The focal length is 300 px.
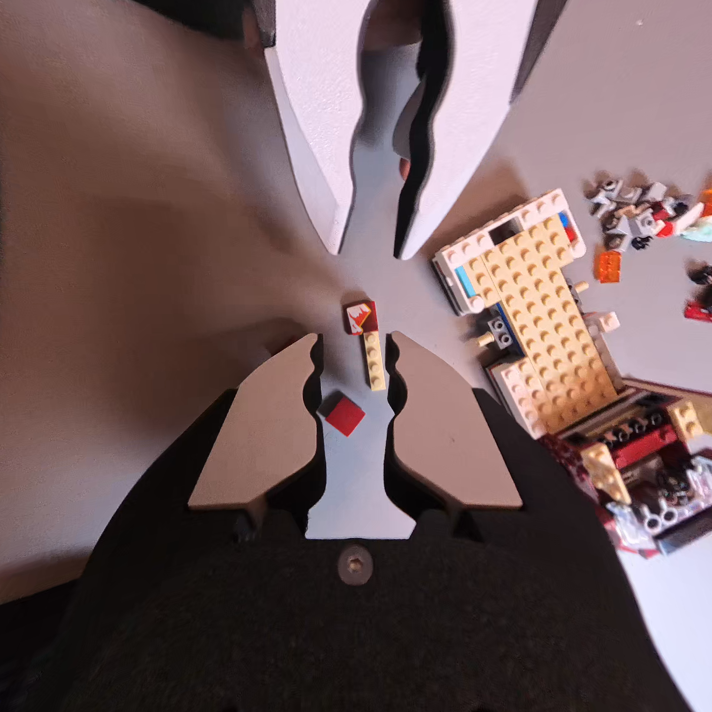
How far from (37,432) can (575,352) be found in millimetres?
287

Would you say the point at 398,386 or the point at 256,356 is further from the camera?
the point at 256,356

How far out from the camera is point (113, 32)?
0.145m

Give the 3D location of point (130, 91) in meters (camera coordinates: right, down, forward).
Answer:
(-0.112, -0.131, 0.148)

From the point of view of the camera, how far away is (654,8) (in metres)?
0.153

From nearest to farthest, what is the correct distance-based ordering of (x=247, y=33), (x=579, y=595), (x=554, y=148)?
(x=579, y=595), (x=247, y=33), (x=554, y=148)

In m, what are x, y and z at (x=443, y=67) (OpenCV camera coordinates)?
(0.025, -0.084, 0.086)

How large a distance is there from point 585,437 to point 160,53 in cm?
27.4

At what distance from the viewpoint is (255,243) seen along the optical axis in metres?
0.158

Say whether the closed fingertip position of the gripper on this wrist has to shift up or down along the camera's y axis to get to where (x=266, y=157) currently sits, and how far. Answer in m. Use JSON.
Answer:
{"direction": "up", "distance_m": 0.094}

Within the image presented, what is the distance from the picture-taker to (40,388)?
0.161 m

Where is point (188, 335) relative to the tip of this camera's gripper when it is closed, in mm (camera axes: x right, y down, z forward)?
(-90, -3, 17)

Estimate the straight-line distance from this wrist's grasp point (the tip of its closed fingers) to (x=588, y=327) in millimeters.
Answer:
118

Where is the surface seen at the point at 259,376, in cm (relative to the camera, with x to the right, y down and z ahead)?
(-3.2, 0.7, 10.0)

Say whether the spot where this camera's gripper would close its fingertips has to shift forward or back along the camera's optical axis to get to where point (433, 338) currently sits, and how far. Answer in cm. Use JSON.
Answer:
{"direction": "forward", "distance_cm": 2.2}

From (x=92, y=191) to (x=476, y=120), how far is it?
18.2 cm

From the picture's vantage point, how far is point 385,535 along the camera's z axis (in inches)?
6.95

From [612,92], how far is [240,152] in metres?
0.196

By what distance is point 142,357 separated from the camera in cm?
16.1

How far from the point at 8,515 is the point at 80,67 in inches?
9.36

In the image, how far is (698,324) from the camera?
171 mm

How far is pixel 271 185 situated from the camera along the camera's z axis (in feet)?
0.509

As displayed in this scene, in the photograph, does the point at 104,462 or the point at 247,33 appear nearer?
the point at 247,33

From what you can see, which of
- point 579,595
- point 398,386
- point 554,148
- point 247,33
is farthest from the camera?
point 554,148

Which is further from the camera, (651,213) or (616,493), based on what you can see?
(651,213)

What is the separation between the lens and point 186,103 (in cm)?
14.9

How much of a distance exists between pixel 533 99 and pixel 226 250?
17.8 centimetres
